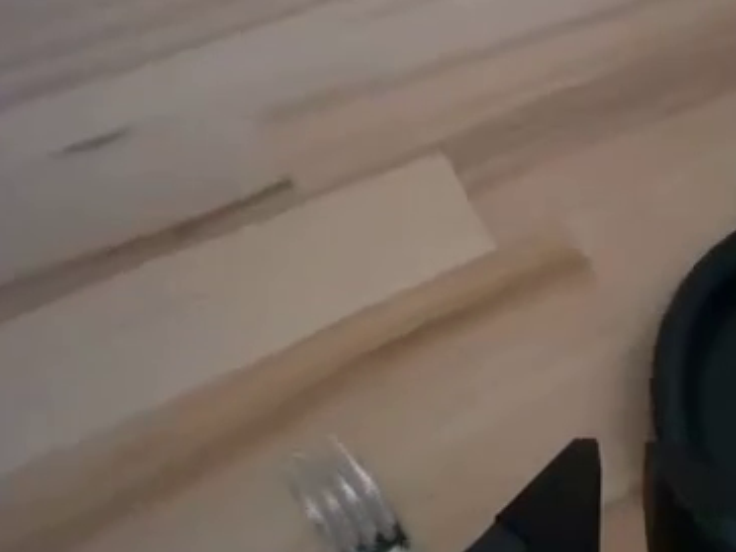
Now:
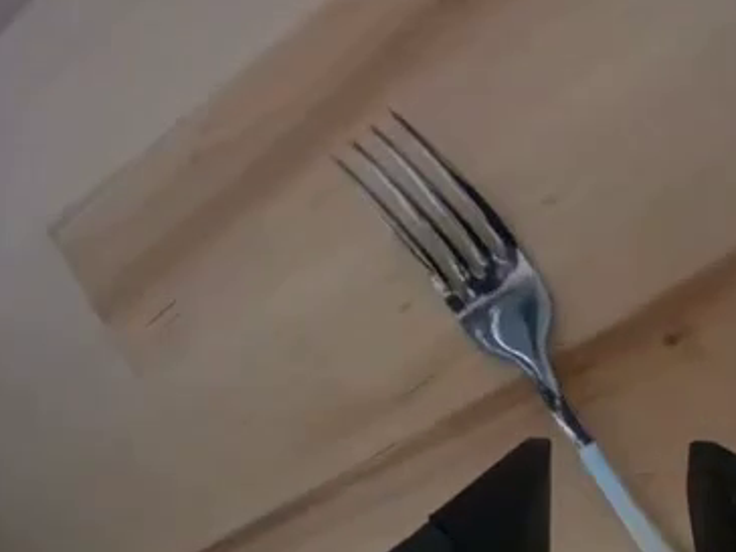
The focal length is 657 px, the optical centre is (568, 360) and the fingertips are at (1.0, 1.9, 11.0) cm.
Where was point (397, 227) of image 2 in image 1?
[314, 513]
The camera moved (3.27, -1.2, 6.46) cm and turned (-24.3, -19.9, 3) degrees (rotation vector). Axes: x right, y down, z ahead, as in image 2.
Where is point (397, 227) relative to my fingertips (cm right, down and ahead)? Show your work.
In image 1: (314, 513)
Lens distortion: small
Without the rotation = (314, 513) rotated by (24.3, 19.9, -3) degrees = (558, 233)
Parallax in x = 558 - 397 = 161 px
Pixels from centre = 558 - 568 = -10 px
Depth = (focal length * move right - pixels from centre * move ahead) / parallax = (657 * 3.27 - (-10) * 6.46) / 161 = (2148.39 - (-64.6)) / 161 = 2212.99 / 161 = 13.7 cm
Right of the camera = (x - centre x) * depth / focal length = (397 - 568) * 13.7 / 657 = -3.6 cm
Down from the camera = (y - centre y) * depth / focal length = (227 - 360) * 13.7 / 657 = -2.8 cm
From the fingertips = (right, down, depth) - fingertips = (-3.6, -2.8, 13.7) - (1.0, 1.9, 11.0) = (-4.6, -4.7, 2.7) cm
Between the fingers? no
